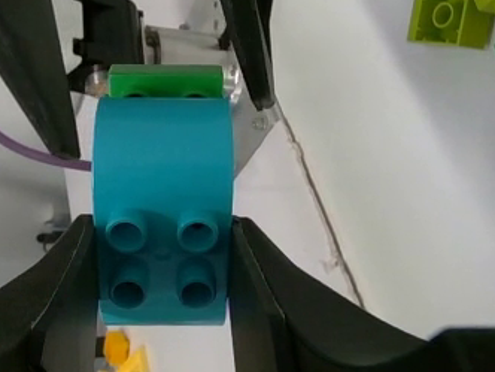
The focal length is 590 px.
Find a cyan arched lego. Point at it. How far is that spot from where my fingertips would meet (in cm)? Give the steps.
Where the fingertips would meet: at (165, 228), depth ≈ 14.9 cm
Cyan arched lego: at (163, 154), depth ≈ 13.2 cm
Ahead = object depth - fingertip depth = 13.2 - 14.9 = -1.7 cm
Right of the fingertips ≈ 0.0 cm
Down from the fingertips ≈ -1.9 cm
Total distance = sqrt(ahead^2 + right^2 + down^2) = sqrt((-1.7)^2 + 0.0^2 + (-1.9)^2) = 2.5 cm
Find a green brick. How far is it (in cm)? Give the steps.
Pixel: (445, 15)
Opposite edges: (412, 10), (494, 19)
Size in the image = sqrt((494 - 412)^2 + (19 - 10)^2) = 82 px
Real size ≈ 4.1 cm
Distance = focal length * real size / size in the image = 590 * 4.1 / 82 = 29.5 cm
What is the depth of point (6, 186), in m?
1.307
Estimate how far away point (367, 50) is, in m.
0.388
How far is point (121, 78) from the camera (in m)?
0.160
